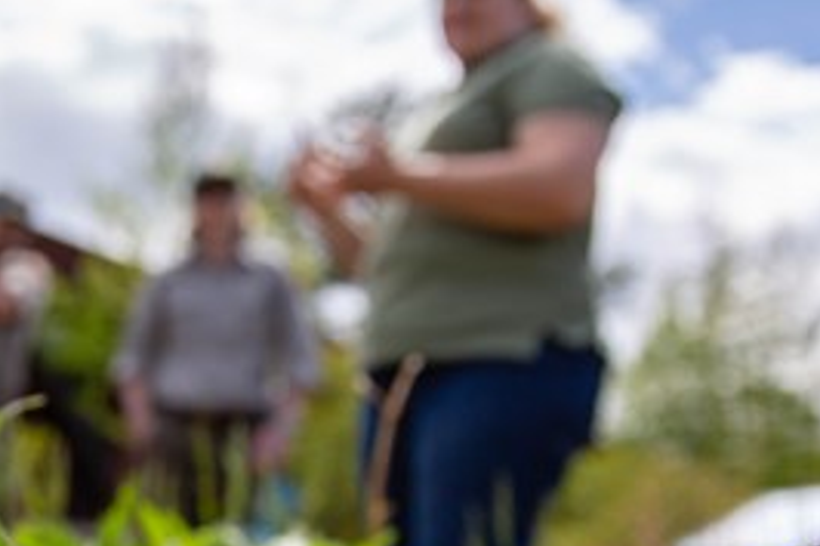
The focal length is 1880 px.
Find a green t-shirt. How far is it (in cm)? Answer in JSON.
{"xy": [473, 260], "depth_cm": 378.9}
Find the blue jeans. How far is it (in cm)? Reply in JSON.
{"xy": [482, 470], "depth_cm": 379.1}
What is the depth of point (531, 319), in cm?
373.4
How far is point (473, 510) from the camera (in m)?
3.822
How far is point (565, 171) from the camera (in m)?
3.603
